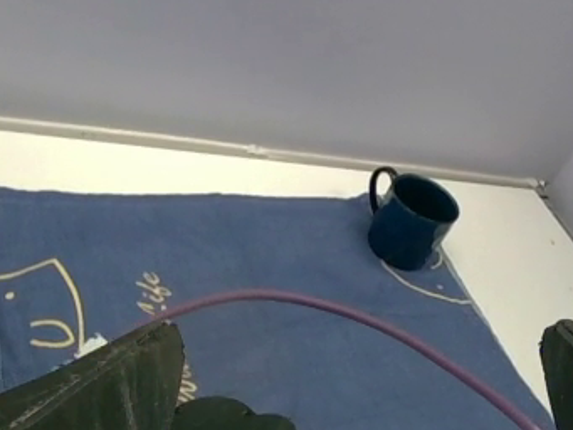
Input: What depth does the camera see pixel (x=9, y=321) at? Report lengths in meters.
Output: Around 0.557 m
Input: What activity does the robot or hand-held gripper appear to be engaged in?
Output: Possibly manipulating a purplish cord or tube
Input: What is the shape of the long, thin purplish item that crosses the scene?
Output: A curved arc
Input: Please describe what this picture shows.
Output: The picture shows a dark mug standing on a blue cloth with yellowish markings, spread over a white surface beside a pale wall, with a purplish cord or tube arching across the foreground and dark gripper parts at the lower edges.
